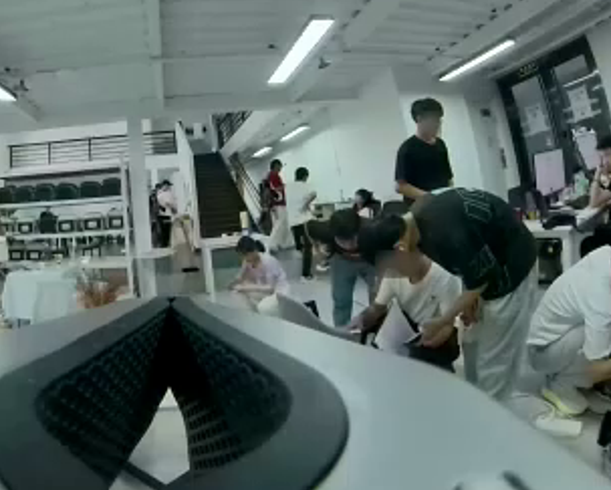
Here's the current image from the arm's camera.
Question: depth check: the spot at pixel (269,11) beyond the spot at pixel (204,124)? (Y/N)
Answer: N.

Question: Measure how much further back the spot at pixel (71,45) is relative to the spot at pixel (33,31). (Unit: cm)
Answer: 40 centimeters.

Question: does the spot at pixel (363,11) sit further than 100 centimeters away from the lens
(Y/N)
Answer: Y.

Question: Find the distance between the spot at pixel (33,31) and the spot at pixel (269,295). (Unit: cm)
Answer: 326 centimeters.

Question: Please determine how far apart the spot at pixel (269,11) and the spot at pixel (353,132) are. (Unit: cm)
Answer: 315 centimeters.

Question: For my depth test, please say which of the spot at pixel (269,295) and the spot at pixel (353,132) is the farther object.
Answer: The spot at pixel (353,132).

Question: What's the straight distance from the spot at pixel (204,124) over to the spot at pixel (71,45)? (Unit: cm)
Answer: 370 centimeters.

